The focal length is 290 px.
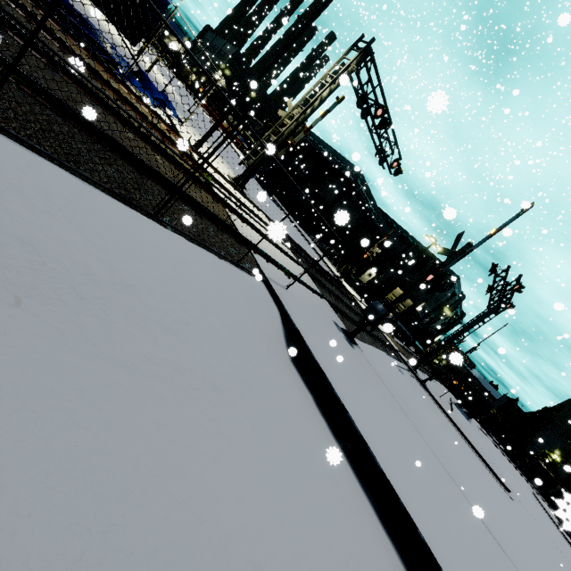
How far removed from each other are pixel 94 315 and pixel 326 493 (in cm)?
362

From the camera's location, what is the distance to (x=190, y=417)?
290 centimetres

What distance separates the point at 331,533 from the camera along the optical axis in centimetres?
338

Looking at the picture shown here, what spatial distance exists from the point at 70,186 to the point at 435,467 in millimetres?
9701

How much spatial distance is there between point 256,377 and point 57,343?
2.61 m

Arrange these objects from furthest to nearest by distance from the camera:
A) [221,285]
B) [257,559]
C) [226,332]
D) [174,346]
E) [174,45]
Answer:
[174,45]
[221,285]
[226,332]
[174,346]
[257,559]

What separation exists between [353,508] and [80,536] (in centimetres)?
367

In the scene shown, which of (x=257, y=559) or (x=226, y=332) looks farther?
(x=226, y=332)

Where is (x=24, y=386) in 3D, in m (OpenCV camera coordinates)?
(-1.81, 0.70, 1.98)

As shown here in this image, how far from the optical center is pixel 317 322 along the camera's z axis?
8094 millimetres

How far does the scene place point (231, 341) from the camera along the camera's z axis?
427 centimetres

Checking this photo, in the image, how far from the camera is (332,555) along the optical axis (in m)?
3.14

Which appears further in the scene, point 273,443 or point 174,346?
point 273,443

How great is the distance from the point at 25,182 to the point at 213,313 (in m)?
2.53

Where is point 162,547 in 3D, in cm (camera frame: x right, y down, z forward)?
(-84, 180, 196)

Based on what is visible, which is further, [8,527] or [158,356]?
[158,356]

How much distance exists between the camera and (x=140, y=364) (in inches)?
112

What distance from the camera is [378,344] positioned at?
1834 cm

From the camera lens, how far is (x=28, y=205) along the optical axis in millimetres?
2764

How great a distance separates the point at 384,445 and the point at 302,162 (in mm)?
44985

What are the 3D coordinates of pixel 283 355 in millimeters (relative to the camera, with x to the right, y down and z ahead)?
(-46, 1448, 5902)

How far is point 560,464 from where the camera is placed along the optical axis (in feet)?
237

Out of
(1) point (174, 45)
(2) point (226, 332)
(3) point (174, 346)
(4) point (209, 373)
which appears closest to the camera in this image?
(3) point (174, 346)
